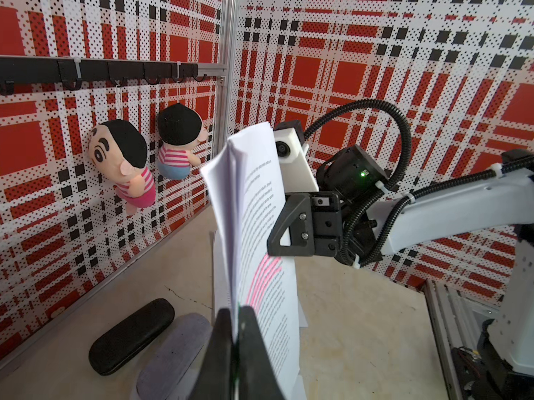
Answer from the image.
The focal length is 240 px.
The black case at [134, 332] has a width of 6.4 centimeters.
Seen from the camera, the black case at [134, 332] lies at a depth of 45.4 centimeters.
